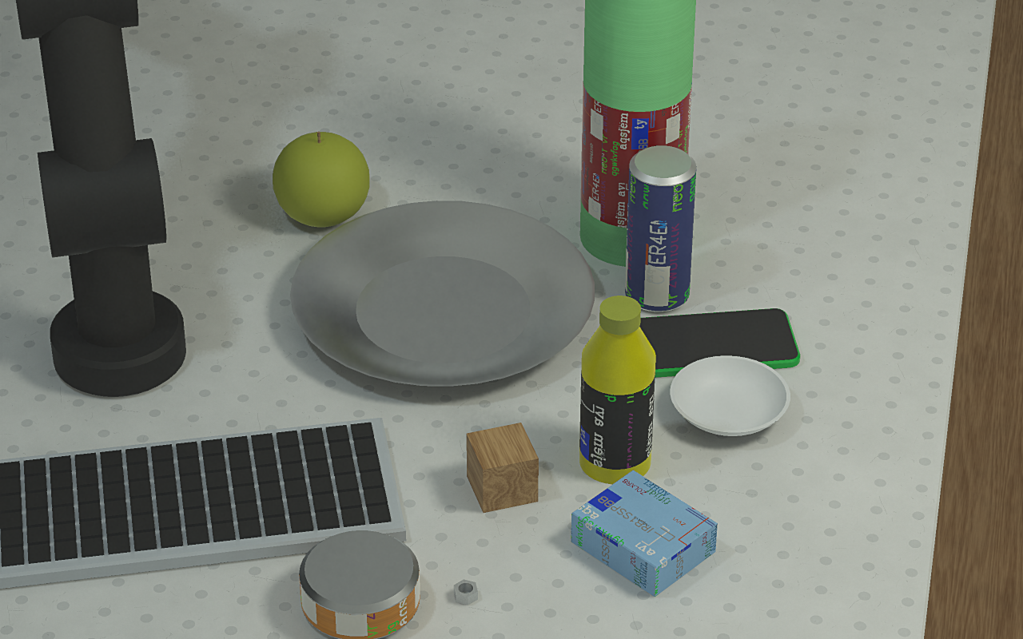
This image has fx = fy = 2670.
At what distance from the camera does the can seen at (360, 585) appear? Give it in feet. Roughly is fine. Tell me briefly. Answer: I'd estimate 6 ft.
Would a ruler show the bottle seen at (617, 394) as wider than 0.09 ft? Answer yes or no. Answer: Yes
Work out how far the cube seen at (502, 467) is from the camera's viewpoint. Give it in feet. Roughly is fine. Tell me briefly. Answer: It's 6 ft away.
